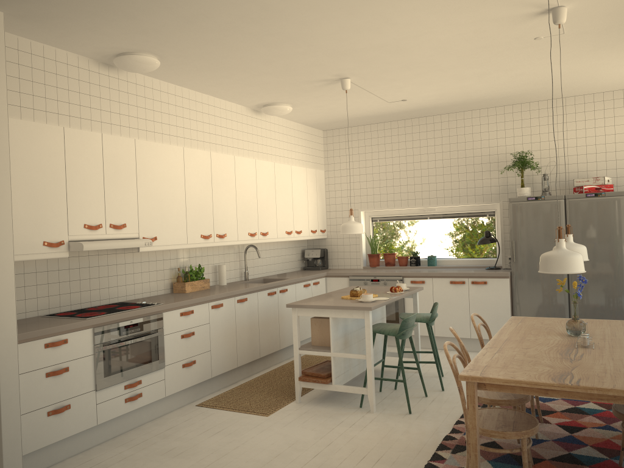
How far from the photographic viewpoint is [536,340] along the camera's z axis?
332cm

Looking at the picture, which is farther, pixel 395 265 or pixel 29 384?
pixel 395 265

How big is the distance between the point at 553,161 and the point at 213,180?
390 cm

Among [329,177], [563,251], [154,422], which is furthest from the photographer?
[329,177]

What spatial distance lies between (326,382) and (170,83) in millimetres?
3023

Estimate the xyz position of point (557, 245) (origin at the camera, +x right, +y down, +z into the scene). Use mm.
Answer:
(1282, 83, 2824)

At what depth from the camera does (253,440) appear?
388 cm

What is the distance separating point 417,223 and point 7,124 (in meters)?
5.17

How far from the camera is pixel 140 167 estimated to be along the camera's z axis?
15.1ft

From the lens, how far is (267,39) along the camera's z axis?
12.9 ft

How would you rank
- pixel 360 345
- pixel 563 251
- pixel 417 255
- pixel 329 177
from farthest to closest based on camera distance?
pixel 329 177 > pixel 417 255 > pixel 360 345 > pixel 563 251

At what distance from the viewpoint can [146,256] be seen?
16.7 ft

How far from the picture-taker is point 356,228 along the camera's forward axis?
4.98m

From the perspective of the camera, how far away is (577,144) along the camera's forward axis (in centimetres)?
617

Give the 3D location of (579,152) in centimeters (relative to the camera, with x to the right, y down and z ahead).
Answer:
(305, -88, 617)

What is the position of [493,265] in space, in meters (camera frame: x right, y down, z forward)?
(2.24, 0.44, 6.65)

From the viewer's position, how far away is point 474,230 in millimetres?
6906

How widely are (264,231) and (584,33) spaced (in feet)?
12.2

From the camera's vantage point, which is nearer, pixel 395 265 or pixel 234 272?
pixel 234 272

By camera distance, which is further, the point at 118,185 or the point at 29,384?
the point at 118,185

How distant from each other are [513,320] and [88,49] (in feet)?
12.3

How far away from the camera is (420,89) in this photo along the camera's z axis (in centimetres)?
557

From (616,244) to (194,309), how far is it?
14.1 ft
